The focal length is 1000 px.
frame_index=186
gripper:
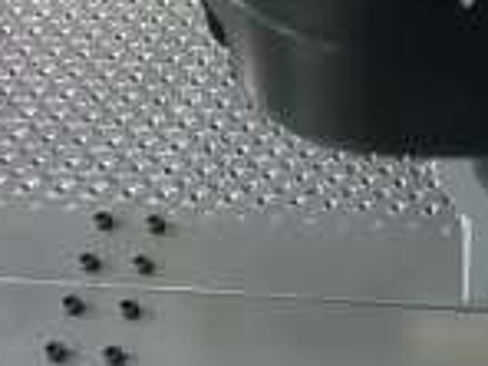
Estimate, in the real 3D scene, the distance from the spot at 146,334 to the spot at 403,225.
The real-world distance between the spot at 146,334 and the spot at 403,225 is approximately 155 mm.

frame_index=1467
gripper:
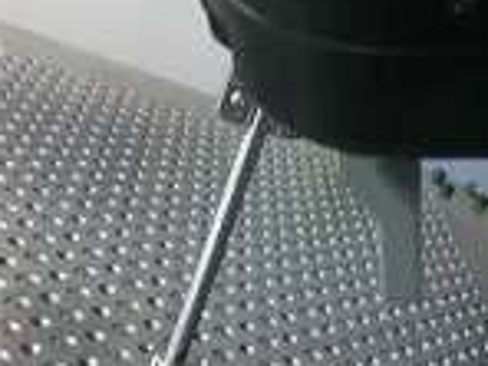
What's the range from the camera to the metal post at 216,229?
The distance from the camera to the metal post at 216,229 is 368 mm.

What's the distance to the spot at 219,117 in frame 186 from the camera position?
The range from the camera to the spot at 219,117 in frame 186 is 652 mm.

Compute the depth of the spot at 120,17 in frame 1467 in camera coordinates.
The estimated depth of the spot at 120,17 in frame 1467 from the camera is 1184 mm.

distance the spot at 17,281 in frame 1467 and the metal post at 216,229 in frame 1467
From the spot at 17,281 in frame 1467 to the metal post at 216,229 in frame 1467 it is 95 mm.

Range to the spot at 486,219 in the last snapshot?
Seen from the camera, the spot at 486,219 in the last snapshot lies at a depth of 716 mm.

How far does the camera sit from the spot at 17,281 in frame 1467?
From the lens, the spot at 17,281 in frame 1467 is about 418 mm away.

